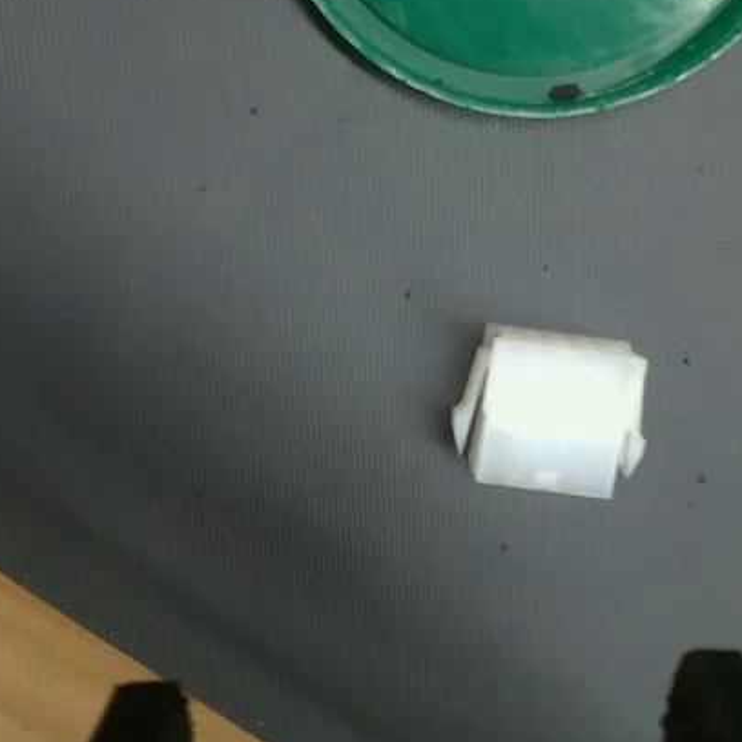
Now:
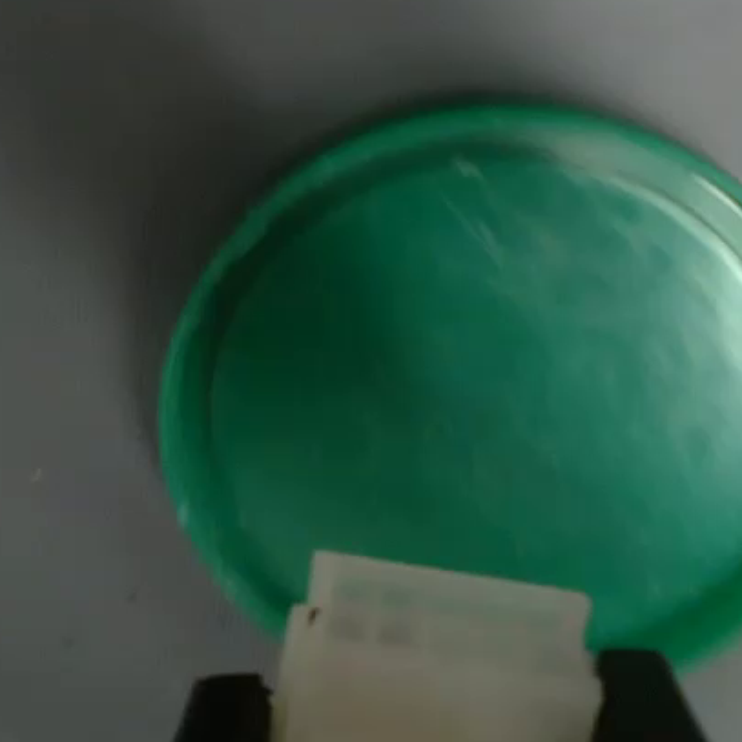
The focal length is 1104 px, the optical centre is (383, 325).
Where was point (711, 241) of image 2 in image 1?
out of view
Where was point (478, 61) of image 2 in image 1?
out of view
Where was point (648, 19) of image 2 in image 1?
out of view
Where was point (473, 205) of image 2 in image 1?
out of view
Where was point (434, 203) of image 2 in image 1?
out of view
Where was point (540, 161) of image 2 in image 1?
out of view
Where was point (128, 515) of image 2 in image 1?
[237, 10]
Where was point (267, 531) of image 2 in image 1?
out of view
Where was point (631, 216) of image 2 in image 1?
out of view
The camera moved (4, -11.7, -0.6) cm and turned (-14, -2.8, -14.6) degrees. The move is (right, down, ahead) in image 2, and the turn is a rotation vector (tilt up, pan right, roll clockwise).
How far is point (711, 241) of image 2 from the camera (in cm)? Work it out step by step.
In image 1: out of view, so can't triangulate
Estimated depth ≈ 13.1 cm
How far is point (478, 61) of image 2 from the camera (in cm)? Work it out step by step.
In image 1: out of view, so can't triangulate
Estimated depth ≈ 12.8 cm
